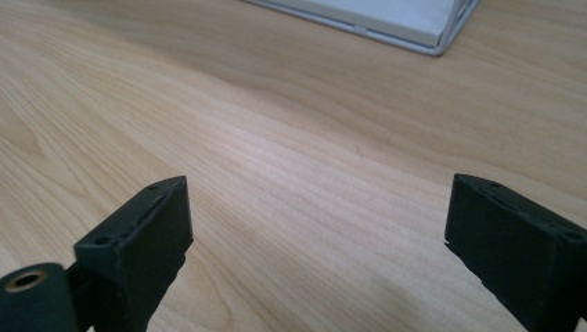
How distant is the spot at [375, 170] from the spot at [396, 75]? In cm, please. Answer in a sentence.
The 3D distance between the spot at [396, 75] and the spot at [375, 170] comes to 7.8 centimeters.

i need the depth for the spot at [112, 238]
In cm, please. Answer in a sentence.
From the lens, the spot at [112, 238] is about 6.0 centimeters away.

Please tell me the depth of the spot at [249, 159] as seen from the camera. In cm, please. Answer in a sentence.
From the lens, the spot at [249, 159] is about 16.3 centimeters away.

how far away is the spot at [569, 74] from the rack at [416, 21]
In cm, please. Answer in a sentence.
The segment joining the rack at [416, 21] and the spot at [569, 74] has a length of 9.8 centimeters.

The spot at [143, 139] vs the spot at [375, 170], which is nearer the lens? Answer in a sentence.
In the depth comparison of the spot at [143, 139] and the spot at [375, 170], the closer one is the spot at [375, 170].

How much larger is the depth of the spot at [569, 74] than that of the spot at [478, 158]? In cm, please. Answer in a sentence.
Along the viewing axis, the spot at [569, 74] lies beyond the spot at [478, 158] by 3.1 centimeters.

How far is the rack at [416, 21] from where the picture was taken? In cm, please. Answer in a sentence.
The estimated depth of the rack at [416, 21] from the camera is 20.2 centimeters.

